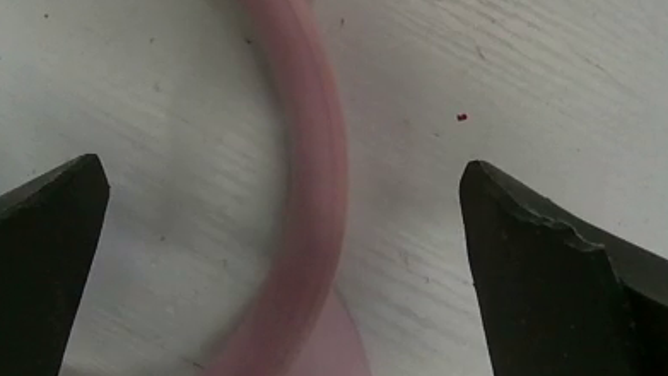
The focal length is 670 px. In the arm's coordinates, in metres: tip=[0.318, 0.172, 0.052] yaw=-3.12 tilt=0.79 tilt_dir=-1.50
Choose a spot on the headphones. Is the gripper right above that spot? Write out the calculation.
Headphones: pixel (292, 373)
Where the gripper would land: (292, 152)
Error right in the picture ≈ 0.001 m
Error up in the picture ≈ -0.066 m
Picture right, in the arm's axes = (cos(yaw), sin(yaw)) = (cos(-3.12), sin(-3.12)) = (-1.000, -0.022)
Picture up, in the arm's axes = (-sin(yaw), cos(yaw)) = (0.022, -1.000)
Move = error right * picture right + error up * picture up = 0.001 * (-1.000, -0.022) + (-0.066) * (0.022, -1.000) = (-0.002, 0.066) m
Target = tip + move = (0.318, 0.172) + (-0.002, 0.066) = (0.316, 0.238) m
Distance to move = sqrt((-0.002)^2 + 0.066^2) = 0.066 m
Lined up (within 0.02 m)? 0.066 >= 0.02, so no
